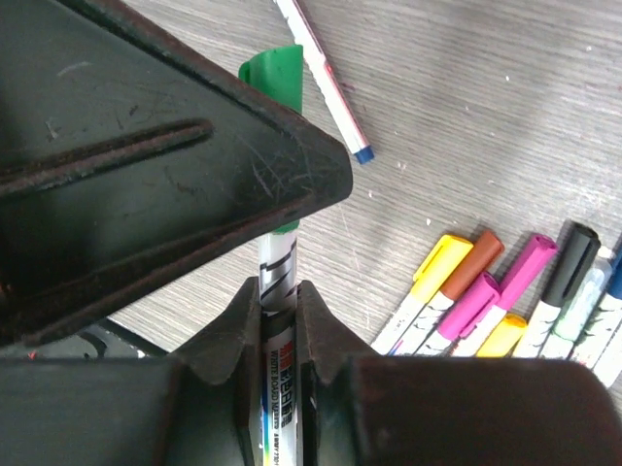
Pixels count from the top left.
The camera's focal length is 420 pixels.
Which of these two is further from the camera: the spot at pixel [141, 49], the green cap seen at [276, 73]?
The green cap seen at [276, 73] sits farther back.
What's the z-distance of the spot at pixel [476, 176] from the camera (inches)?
About 8.6 inches.
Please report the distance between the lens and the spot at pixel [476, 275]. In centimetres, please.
Approximately 22.3 centimetres.
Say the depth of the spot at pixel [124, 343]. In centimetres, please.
Looks like 32.6 centimetres.
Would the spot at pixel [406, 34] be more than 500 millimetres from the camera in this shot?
no
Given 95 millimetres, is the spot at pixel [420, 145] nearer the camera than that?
no
